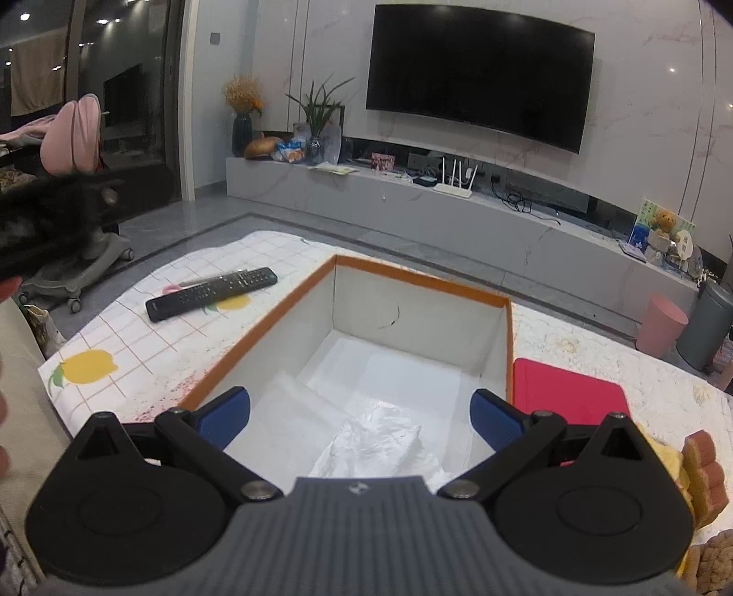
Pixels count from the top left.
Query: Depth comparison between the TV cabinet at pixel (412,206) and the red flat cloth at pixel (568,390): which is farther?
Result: TV cabinet
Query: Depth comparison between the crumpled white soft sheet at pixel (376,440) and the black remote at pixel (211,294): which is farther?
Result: black remote
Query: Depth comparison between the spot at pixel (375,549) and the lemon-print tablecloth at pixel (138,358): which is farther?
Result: lemon-print tablecloth at pixel (138,358)
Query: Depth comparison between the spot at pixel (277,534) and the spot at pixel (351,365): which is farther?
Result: spot at pixel (351,365)
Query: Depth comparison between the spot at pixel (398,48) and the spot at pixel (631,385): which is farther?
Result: spot at pixel (398,48)
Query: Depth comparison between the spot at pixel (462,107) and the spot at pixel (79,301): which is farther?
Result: spot at pixel (462,107)
